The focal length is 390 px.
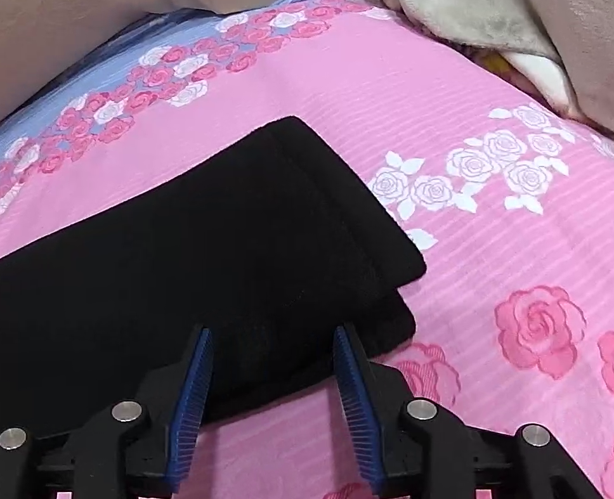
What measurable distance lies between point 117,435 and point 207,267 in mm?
108

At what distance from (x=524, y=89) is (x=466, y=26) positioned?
0.070 m

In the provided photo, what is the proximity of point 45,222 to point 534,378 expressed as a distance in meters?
0.313

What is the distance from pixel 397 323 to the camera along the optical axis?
0.484 feet

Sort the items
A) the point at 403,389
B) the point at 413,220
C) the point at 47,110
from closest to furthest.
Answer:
the point at 403,389
the point at 413,220
the point at 47,110

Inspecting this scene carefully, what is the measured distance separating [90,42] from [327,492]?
1.613 ft

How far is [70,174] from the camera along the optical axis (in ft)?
0.911

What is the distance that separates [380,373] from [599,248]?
12.7cm

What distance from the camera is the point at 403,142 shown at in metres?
0.211

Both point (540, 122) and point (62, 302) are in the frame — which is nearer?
point (62, 302)

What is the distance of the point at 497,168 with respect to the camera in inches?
7.27

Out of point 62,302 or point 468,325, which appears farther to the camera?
point 62,302

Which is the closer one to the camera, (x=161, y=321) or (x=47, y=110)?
(x=161, y=321)

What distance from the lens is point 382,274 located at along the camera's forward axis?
15.9 centimetres

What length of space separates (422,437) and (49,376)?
6.73 inches

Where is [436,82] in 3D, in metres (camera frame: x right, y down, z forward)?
(0.090, -0.113, 0.240)

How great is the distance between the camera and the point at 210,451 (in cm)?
13.2

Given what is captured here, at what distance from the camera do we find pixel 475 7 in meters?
0.257

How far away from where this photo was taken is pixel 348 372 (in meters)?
0.102

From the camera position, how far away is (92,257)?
0.192 meters

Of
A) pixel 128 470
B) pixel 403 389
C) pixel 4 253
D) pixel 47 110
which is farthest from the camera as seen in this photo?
pixel 47 110

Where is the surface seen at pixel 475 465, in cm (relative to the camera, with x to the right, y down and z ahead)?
(3.6, 4.4, 6.7)

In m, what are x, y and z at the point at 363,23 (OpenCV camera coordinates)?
(0.056, -0.206, 0.313)
